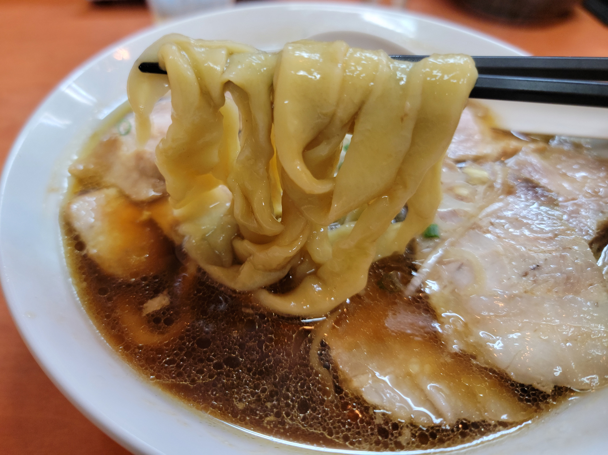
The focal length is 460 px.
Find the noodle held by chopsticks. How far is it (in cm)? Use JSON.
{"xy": [301, 159], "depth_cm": 10.8}
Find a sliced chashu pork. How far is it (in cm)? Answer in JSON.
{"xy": [413, 365], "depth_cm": 13.6}
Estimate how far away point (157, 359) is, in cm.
13.2
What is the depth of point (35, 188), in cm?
15.2
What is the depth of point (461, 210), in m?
0.163
